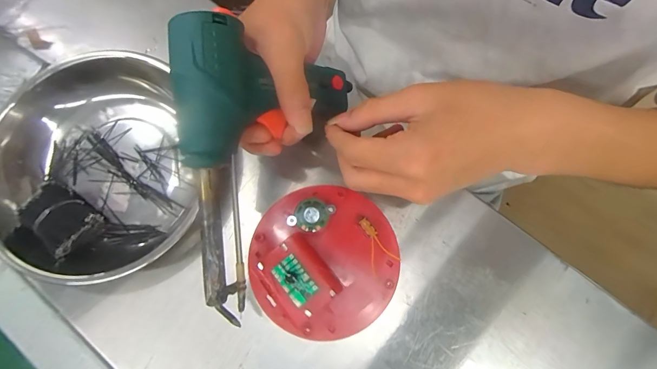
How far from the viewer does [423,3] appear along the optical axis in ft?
0.90

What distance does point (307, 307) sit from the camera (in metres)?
0.25

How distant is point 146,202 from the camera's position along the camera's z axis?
291mm

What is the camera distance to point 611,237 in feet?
3.86

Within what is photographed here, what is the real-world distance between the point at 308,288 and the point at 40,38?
35.6 centimetres

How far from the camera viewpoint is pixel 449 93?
19.9cm

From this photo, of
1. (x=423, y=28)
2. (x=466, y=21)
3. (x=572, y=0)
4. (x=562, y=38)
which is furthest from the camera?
(x=423, y=28)

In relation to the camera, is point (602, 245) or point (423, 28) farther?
point (602, 245)

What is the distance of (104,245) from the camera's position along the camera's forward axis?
283mm

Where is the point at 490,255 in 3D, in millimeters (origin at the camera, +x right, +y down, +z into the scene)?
(619, 273, 1266)

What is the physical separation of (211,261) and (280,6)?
172 millimetres

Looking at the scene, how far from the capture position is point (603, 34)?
20.8 centimetres

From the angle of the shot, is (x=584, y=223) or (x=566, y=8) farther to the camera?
(x=584, y=223)

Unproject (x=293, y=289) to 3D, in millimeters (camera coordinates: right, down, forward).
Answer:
(-27, 81, 254)

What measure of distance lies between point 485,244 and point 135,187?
1.33m

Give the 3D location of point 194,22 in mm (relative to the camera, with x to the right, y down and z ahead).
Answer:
(-75, -91, 186)

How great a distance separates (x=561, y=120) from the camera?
20.2cm

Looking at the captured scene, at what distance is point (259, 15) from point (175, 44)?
6.3 cm

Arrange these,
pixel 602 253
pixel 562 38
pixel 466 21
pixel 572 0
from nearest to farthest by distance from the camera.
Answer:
pixel 572 0, pixel 562 38, pixel 466 21, pixel 602 253

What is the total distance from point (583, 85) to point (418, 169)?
232mm

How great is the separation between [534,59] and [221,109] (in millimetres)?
243

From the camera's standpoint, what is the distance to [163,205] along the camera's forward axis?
291 millimetres

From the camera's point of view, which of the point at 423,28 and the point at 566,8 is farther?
the point at 423,28
